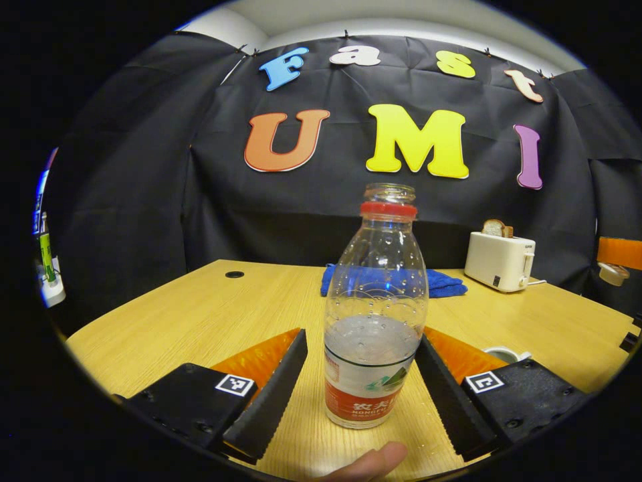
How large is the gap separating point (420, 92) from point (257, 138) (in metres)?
0.590

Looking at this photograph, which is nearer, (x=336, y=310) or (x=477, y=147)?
(x=336, y=310)

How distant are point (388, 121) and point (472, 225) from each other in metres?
0.456

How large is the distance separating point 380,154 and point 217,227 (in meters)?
0.589

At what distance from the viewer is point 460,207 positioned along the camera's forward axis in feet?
1.740

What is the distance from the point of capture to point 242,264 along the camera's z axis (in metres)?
0.625

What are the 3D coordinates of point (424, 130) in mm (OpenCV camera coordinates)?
(302, -395, 524)

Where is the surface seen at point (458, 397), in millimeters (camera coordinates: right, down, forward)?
(52, 74, 51)

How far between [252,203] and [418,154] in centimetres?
52.9

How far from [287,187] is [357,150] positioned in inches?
9.52

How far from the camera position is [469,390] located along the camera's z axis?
50 millimetres

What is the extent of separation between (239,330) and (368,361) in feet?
0.792

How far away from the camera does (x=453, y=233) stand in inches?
21.69

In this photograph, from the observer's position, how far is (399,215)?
93 mm

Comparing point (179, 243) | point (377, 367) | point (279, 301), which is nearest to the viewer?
point (377, 367)

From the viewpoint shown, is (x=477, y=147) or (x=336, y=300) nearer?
(x=336, y=300)

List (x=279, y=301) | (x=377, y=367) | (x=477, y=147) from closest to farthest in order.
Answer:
(x=377, y=367), (x=279, y=301), (x=477, y=147)

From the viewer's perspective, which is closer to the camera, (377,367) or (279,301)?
(377,367)

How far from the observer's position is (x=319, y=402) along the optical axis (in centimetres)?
14.5

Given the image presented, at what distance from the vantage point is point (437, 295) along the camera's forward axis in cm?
38.6

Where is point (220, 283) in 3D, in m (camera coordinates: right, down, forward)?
(-0.241, 0.109, 0.457)

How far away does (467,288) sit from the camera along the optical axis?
1.373 ft

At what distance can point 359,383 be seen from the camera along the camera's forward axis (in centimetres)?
9.5
